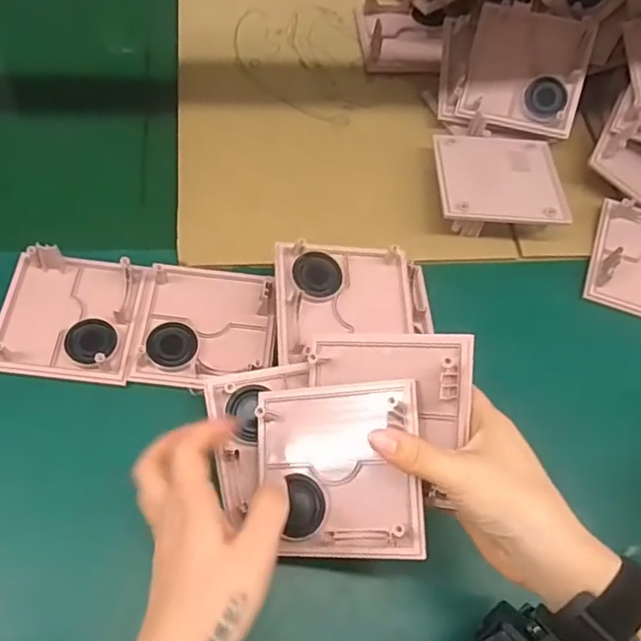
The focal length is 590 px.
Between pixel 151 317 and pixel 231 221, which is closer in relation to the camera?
pixel 151 317

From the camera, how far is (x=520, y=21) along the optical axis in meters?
0.590

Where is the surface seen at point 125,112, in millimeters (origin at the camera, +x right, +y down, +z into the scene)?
(-206, -217, 625)

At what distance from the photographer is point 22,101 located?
1.924ft

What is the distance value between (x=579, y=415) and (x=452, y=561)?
214 mm

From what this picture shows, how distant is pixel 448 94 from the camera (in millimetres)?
598

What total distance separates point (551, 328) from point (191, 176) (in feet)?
1.183

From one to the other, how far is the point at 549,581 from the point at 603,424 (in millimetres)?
262

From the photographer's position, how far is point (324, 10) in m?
0.690

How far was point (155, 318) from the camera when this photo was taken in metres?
0.460

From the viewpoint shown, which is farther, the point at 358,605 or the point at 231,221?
the point at 231,221

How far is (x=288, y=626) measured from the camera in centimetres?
36.2

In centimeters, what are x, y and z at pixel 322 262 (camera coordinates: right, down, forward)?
(0.1, -4.3, 45.9)

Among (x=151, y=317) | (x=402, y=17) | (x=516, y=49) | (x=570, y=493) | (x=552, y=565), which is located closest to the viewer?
(x=552, y=565)

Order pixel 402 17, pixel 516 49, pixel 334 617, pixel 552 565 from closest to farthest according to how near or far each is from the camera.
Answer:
pixel 552 565, pixel 334 617, pixel 516 49, pixel 402 17

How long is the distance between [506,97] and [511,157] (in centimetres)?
6.6

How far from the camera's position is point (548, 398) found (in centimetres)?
55.7

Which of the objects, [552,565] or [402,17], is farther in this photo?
[402,17]

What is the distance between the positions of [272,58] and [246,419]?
0.417 metres

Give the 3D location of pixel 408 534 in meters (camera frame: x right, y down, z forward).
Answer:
(0.052, 0.127, 0.342)

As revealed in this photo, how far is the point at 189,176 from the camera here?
0.545 metres

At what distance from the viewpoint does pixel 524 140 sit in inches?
22.99

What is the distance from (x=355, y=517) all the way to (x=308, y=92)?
44.2 cm
